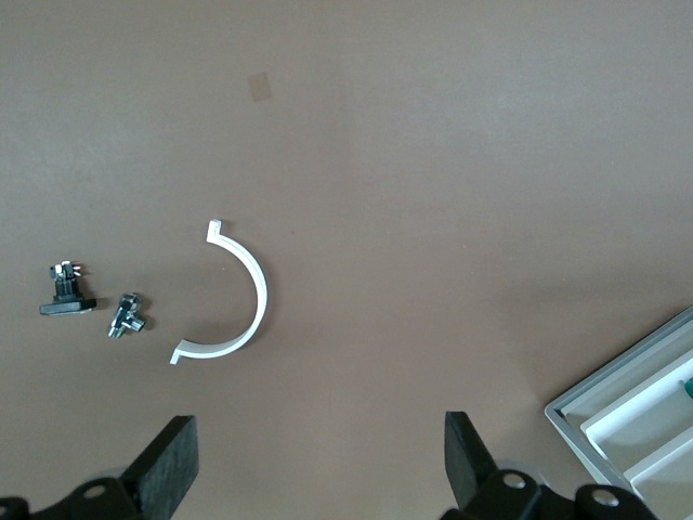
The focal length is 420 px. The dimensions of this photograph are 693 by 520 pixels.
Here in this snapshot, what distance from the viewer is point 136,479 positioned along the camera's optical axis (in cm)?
11.4

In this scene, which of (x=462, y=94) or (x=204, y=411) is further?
(x=204, y=411)

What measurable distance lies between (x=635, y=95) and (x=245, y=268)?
0.52 meters

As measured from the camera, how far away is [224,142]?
501 mm

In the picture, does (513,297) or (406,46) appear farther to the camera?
(513,297)

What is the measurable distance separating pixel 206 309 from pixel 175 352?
6.7 cm

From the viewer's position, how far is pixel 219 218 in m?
0.52

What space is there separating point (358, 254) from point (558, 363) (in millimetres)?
315

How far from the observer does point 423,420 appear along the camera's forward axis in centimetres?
58.8

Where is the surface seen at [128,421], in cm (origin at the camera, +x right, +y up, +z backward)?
(-30.6, -21.7, -57.5)

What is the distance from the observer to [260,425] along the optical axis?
0.58 m

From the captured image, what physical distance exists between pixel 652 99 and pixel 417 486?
59.9cm

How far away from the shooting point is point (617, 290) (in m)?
0.55

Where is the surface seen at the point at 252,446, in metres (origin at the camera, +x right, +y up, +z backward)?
(-0.137, -0.257, -0.589)

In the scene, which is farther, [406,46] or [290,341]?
[290,341]

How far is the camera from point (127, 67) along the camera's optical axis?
481 mm

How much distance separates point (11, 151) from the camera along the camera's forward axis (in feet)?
1.63
